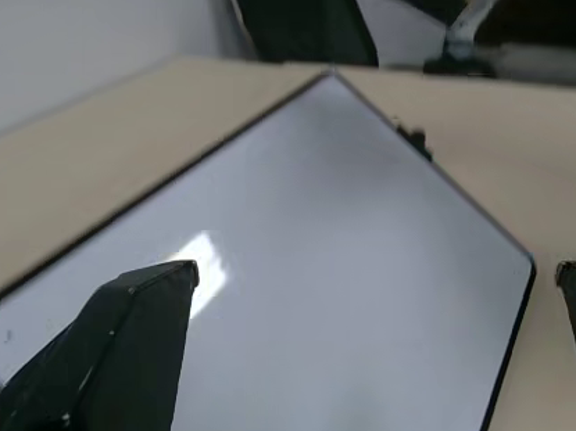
1. Depth estimate for point (x=337, y=359), please.
about 245 millimeters
2. What is the direct line distance between point (x=68, y=363) and point (x=469, y=322)?
about 269 millimeters
3. Give me the depth of point (x=460, y=391).
about 265 millimeters
4. Tell me: point (x=240, y=46) or point (x=469, y=322), which is nearer the camera?
point (x=469, y=322)
